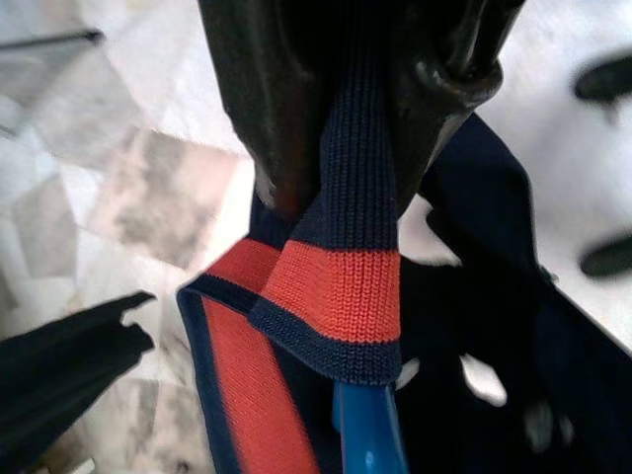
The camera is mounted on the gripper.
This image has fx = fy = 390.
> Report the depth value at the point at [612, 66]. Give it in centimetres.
57.3 centimetres.
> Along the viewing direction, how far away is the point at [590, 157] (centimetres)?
63.2 centimetres.
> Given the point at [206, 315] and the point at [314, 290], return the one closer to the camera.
The point at [314, 290].
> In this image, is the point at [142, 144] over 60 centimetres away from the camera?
Yes.
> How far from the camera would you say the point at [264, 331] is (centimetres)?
7.6 centimetres.
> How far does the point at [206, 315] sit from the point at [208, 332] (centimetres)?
0.5 centimetres.
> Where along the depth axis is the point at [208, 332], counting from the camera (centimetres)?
10.7 centimetres.
